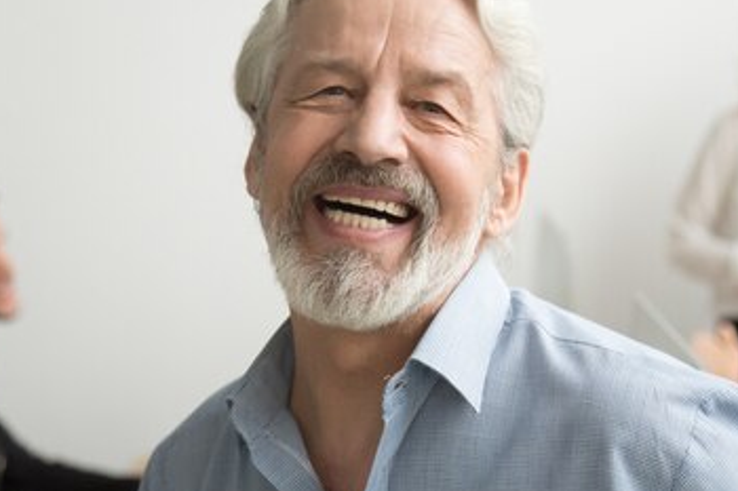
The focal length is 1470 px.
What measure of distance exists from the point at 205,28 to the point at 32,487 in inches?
57.9

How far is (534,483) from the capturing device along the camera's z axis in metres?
1.03

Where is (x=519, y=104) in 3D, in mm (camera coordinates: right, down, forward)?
(119, -112, 1156)

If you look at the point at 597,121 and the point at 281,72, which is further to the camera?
the point at 597,121

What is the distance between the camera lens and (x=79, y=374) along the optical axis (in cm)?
382

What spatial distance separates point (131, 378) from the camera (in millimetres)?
3779

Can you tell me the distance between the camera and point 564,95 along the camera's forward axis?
3.66 metres

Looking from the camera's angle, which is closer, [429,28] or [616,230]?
[429,28]

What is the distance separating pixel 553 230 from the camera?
144 inches

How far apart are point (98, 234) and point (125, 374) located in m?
0.36

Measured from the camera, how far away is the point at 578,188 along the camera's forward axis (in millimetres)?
3694

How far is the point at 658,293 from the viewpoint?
3.69m

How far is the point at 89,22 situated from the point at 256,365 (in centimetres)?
267

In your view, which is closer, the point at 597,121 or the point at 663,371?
the point at 663,371

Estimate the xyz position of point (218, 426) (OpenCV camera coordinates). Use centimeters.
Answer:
(-12, 15, 122)

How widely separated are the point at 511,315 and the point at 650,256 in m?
2.64

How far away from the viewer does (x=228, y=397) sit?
1.21 metres

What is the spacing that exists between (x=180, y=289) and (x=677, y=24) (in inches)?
55.5

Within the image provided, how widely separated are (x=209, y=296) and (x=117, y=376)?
0.40 meters

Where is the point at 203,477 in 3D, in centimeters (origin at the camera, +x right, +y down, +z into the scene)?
(-13, 19, 119)

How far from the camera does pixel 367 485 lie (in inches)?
41.5
